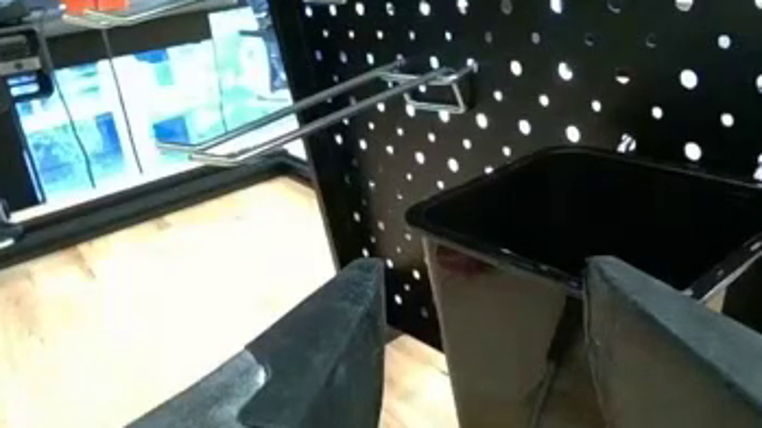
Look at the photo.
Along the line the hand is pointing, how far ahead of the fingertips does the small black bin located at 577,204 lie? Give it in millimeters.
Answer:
I'd say 143 mm.
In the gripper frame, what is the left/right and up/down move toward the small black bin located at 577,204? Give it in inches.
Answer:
You'd move 1.8 in to the right and 1.9 in down.
